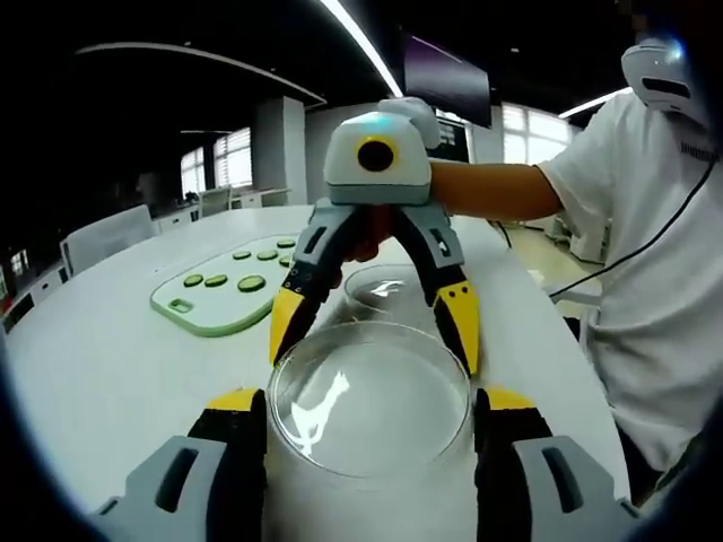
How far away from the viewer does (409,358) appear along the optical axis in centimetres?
13.8

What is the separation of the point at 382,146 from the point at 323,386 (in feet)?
0.48

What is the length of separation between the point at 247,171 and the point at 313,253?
522.1 cm

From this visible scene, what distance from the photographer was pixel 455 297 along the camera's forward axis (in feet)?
0.43

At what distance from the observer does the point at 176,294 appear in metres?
0.22

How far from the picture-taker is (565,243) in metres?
3.16

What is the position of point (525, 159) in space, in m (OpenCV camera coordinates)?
(3.093, -2.264, 3.538)

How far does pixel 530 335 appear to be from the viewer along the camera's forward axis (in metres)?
0.16

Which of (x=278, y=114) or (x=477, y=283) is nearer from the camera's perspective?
(x=477, y=283)

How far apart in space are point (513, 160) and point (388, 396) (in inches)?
199.94

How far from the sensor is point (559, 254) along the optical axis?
104.18 inches

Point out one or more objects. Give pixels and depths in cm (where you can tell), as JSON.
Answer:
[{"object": "white shirt", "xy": [661, 271]}, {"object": "clear glass petri dish", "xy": [368, 395]}, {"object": "white table", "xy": [102, 373]}, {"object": "green-edged white board", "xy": [188, 305], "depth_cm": 19.5}]

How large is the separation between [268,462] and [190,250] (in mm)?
496

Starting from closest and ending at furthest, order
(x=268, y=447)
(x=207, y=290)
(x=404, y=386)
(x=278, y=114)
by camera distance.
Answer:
1. (x=268, y=447)
2. (x=404, y=386)
3. (x=207, y=290)
4. (x=278, y=114)

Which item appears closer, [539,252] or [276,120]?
[539,252]

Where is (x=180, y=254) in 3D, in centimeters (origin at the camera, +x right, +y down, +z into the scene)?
(-39.8, -4.3, 38.9)

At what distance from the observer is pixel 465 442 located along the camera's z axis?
0.274 feet

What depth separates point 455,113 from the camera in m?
0.81
